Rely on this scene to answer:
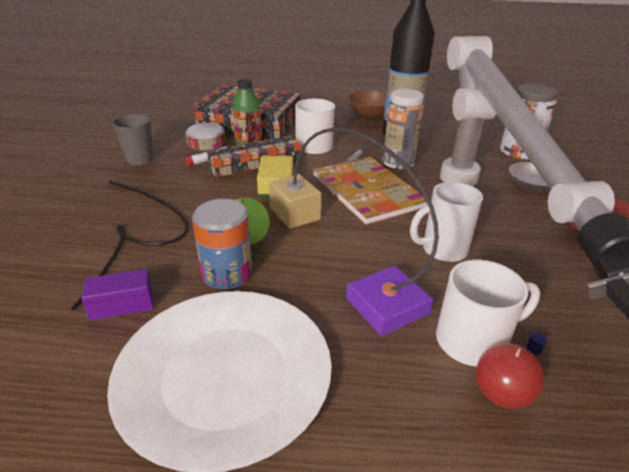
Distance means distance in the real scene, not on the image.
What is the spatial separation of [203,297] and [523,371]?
0.392 metres

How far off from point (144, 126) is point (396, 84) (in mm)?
543

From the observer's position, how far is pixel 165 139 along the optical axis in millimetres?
1074

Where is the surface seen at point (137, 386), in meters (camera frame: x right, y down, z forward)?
(-0.195, 0.166, 0.507)

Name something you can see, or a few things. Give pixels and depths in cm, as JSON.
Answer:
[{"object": "cup", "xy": [135, 138], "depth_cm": 92.2}, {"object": "can", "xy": [205, 137], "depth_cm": 100.5}, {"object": "cap", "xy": [536, 343], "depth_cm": 56.0}]

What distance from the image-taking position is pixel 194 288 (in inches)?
25.85

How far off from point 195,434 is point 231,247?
0.775 ft

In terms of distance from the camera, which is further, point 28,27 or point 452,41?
point 28,27

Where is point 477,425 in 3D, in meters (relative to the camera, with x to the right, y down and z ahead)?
(0.173, 0.201, 0.489)

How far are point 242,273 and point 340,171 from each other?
36.8 centimetres

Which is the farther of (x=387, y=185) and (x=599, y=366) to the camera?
(x=387, y=185)

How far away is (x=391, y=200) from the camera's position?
2.759ft

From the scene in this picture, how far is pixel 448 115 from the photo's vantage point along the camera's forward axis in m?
1.227

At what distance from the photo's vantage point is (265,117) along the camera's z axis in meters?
1.057

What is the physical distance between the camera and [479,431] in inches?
19.05

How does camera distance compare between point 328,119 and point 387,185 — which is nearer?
point 387,185

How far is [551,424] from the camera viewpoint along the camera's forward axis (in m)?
0.492

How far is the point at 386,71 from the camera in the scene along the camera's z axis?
155.2cm
